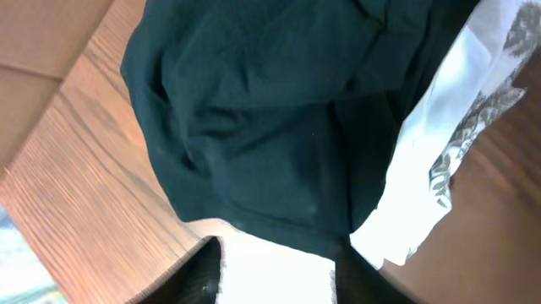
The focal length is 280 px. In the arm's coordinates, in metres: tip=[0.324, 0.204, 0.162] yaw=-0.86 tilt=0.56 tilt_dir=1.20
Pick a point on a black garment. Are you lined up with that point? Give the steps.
Black garment: pixel (264, 78)
Spot straight below the gripper: (300, 217)
Offset right in the picture: about -0.012 m
Offset up in the picture: about 0.069 m
Picture right, in the arm's axes = (cos(yaw), sin(yaw)) = (cos(-0.86), sin(-0.86)) = (0.652, -0.758)
Picture up, in the arm's axes = (-sin(yaw), cos(yaw)) = (0.758, 0.652)
Move = offset right * picture right + offset up * picture up = -0.012 * (0.652, -0.758) + 0.069 * (0.758, 0.652) = (0.044, 0.054) m
New position = tip + move = (0.324, 0.204) + (0.044, 0.054) = (0.368, 0.258) m
Length of the move = sqrt(0.044^2 + 0.054^2) = 0.070 m
Lined up (within 0.02 m)? 0.070 >= 0.02, so no
